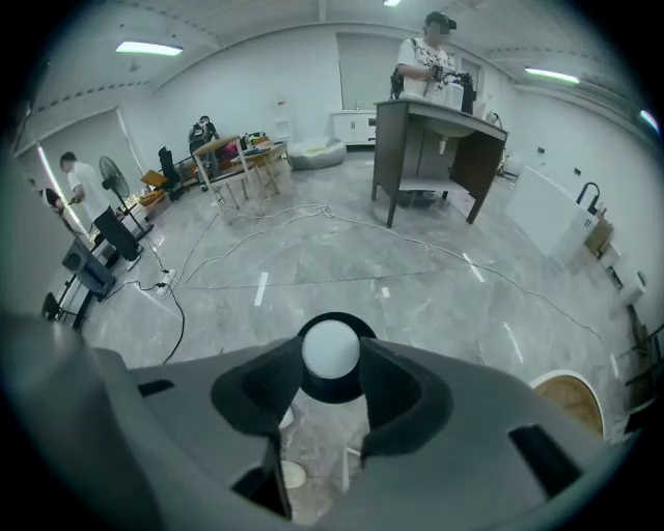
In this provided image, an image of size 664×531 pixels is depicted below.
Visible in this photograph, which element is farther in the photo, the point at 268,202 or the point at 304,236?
the point at 268,202

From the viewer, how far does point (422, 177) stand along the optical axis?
1.077 m

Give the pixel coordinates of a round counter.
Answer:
[569,399]

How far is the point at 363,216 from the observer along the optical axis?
3.636ft

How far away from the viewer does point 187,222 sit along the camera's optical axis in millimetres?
1435

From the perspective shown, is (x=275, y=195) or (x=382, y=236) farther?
(x=275, y=195)

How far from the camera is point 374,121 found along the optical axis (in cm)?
220.0

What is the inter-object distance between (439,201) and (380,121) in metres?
0.881

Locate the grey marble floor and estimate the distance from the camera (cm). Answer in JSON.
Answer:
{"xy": [343, 258], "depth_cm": 85.1}

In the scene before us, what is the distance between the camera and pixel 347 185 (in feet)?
5.028

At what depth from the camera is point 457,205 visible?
115.4 centimetres

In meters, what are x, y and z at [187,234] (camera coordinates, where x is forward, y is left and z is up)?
(1.240, 1.438, 0.288)

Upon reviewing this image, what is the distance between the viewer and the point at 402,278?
728mm

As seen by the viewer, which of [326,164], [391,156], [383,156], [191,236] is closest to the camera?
[391,156]

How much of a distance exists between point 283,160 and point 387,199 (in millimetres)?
2481

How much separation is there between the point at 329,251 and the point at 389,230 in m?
0.428

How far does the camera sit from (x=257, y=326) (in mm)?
630

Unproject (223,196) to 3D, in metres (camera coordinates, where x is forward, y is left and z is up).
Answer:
(1.767, 1.425, 0.899)

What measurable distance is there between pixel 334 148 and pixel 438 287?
2252 millimetres

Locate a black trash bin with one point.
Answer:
(330,393)

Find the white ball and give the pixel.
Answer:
(333, 348)
